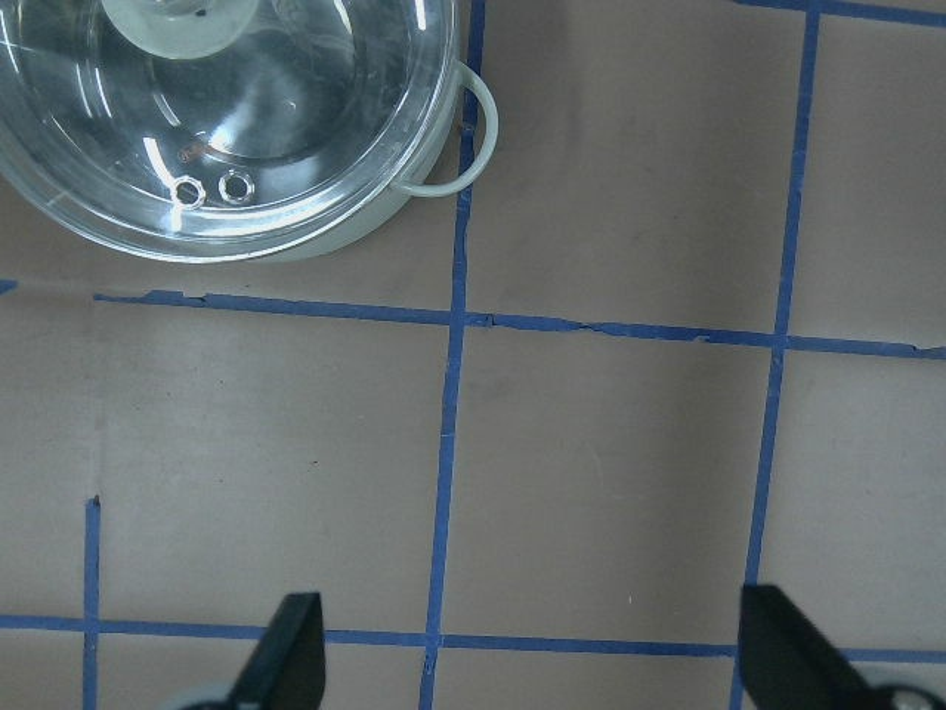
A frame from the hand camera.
Input: If this photo were flipped vertically, top to bottom, would the lid @ (179,129) be on the left or right side of the pot handle @ (470,80)?
(A) right (B) left
Output: B
Input: Which direction, right or left, should a viewer glance to move from the lid @ (179,129) over to the pot handle @ (470,80) in this picture?
(A) left (B) right
Output: B
